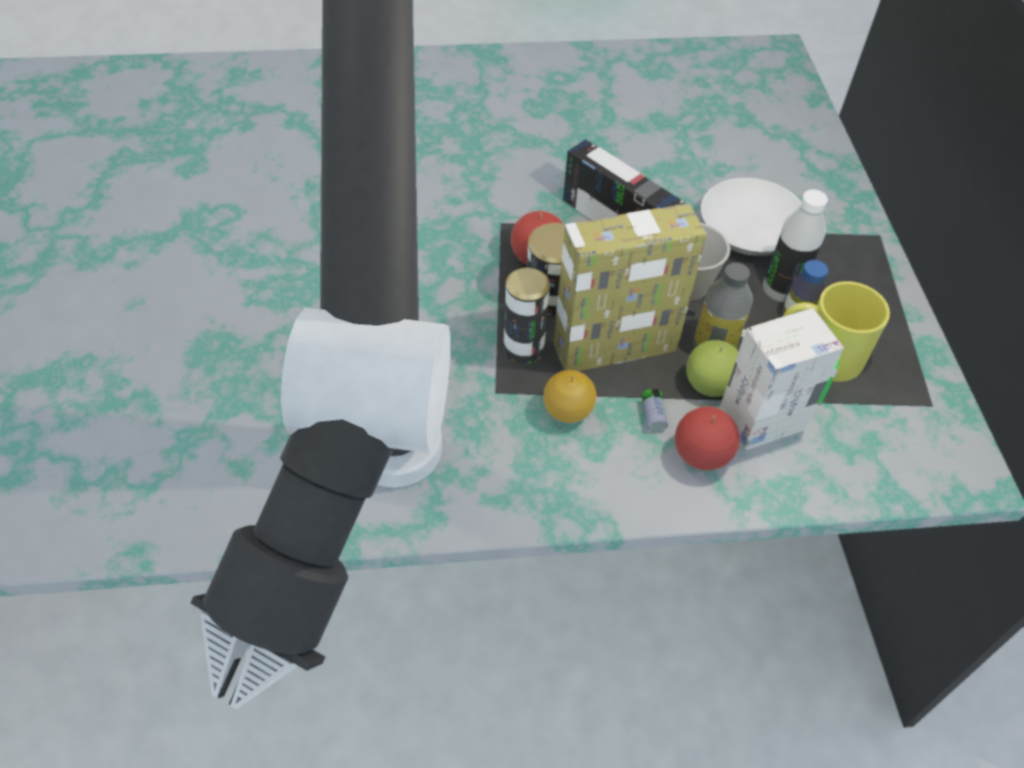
Depth reading at the battery at (654,410) (m)? Use a full sentence.
Answer:
The battery at (654,410) appears at a camera distance of 1.21 m.
Please tell me the depth of point (722,201) as seen from the camera. Measure in m. Tell me briefly.
Answer:
The camera sees point (722,201) at a depth of 1.46 m.
depth from camera for the mug at (854,315)
Measure in m. Tell me briefly.
Answer:
The scene depth at the mug at (854,315) is 1.29 m.
Need the camera-distance difference: point (835,648) minus point (867,245). Measure in m. Use a full sentence.
Answer:
The depth of point (835,648) exceeds that of point (867,245) by 0.48 m.
what is distance of the bottle at (796,245) to the camera
Measure in m. Use a full sentence.
Answer:
Looking through the camera, the bottle at (796,245) is about 1.28 m away.
Work out how far point (554,708) is from the camera's viewpoint. Measure in m. Use a full sentence.
Answer:
From the look of it, point (554,708) is 1.83 m from the camera.
What depth does the camera see point (170,616) at (m)? Tell me briefly.
Answer:
Point (170,616) has a depth from the camera of 1.91 m.
